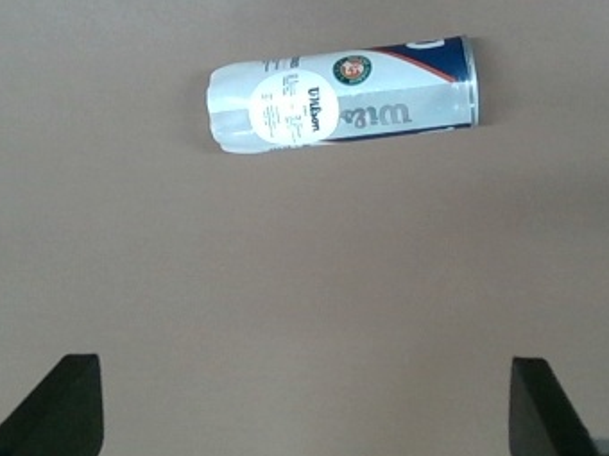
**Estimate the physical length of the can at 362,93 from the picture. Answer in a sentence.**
It's about 20.8 cm long.

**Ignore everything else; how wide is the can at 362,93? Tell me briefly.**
Somewhere near 6.8 cm.

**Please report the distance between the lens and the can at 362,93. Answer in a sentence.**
The camera is 53.4 cm from the can at 362,93.

